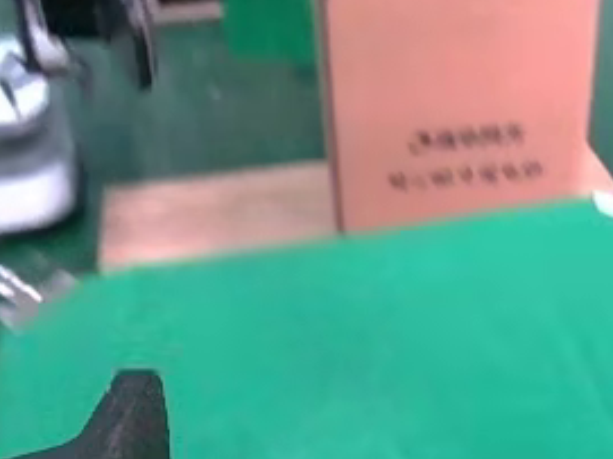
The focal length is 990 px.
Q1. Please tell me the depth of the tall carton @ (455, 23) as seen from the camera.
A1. roughly 134cm

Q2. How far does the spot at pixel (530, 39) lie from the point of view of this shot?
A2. roughly 136cm

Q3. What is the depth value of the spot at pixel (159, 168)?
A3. roughly 224cm

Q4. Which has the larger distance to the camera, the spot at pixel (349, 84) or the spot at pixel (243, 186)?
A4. the spot at pixel (243, 186)

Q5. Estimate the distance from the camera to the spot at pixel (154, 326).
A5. roughly 80cm

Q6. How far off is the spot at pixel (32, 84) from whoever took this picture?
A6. roughly 202cm

